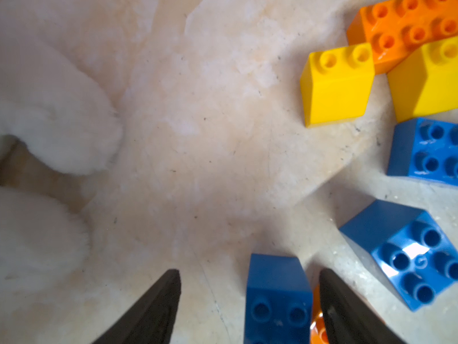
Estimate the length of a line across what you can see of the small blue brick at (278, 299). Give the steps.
Physical span ≈ 2.9 cm
Edges: (246, 298), (312, 302)
Span in the image = √((312 − 246)² + (302 − 298)²) = 66 px
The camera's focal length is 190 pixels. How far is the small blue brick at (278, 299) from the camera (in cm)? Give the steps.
Distance from the camera = focal length × physical span ÷ span in the image = 190 × 2.9 ÷ 66 = 8.3 cm
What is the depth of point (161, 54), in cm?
13.7
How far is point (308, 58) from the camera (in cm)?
10.3
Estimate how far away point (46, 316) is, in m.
0.141
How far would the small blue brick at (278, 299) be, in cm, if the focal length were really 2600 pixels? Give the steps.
Distance from the camera = focal length × physical span ÷ span in the image = 2600 × 2.9 ÷ 66 = 114.2 cm
